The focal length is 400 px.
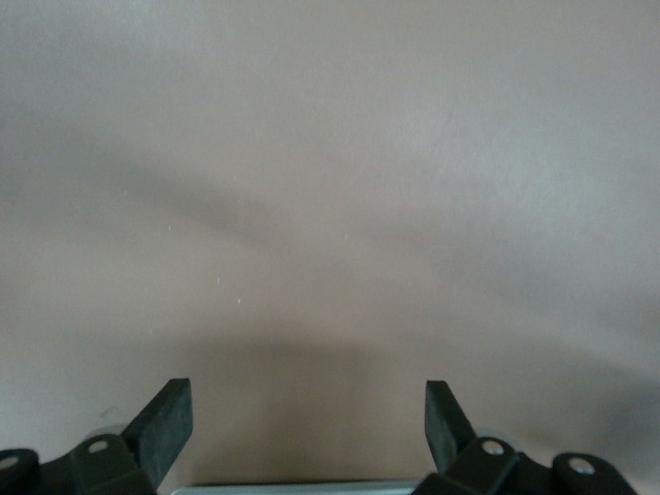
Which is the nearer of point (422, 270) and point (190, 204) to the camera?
point (190, 204)

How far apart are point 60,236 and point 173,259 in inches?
3.58

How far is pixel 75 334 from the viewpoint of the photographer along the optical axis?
0.35 metres

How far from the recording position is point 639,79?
0.31 meters

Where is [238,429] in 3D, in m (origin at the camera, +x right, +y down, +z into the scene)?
(-0.094, 0.177, 0.396)

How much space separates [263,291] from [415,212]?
147mm

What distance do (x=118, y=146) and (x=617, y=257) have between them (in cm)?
43.7

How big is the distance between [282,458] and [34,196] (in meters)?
0.33

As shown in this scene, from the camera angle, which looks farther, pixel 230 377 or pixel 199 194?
pixel 230 377

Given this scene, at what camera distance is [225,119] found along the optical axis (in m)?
0.30

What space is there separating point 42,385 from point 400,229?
35.6cm

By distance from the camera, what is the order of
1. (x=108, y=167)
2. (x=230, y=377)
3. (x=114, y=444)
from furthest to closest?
(x=230, y=377)
(x=108, y=167)
(x=114, y=444)

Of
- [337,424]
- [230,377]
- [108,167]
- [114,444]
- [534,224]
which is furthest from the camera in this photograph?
[337,424]

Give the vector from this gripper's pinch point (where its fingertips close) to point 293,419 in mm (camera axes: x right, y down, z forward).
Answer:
(-29, 104, 233)

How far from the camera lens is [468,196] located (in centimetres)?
33.5

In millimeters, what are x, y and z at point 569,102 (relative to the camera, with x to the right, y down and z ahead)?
(188, -119, 315)

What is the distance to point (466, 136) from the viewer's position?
1.046ft

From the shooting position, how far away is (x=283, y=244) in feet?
1.11

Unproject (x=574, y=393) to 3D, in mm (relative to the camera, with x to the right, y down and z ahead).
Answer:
(251, 147, 411)

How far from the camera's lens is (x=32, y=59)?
0.28 metres

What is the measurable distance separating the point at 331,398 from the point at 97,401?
222 mm

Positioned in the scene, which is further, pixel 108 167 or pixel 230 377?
pixel 230 377

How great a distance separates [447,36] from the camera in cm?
29.4

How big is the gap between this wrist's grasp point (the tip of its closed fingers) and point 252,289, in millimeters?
197

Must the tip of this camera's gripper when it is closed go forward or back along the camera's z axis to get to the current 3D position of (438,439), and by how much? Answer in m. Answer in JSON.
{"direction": "back", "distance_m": 0.032}

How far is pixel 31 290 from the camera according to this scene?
33.6 centimetres

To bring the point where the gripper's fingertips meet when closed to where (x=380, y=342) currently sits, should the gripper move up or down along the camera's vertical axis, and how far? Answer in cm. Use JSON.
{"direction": "down", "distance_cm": 2.3}
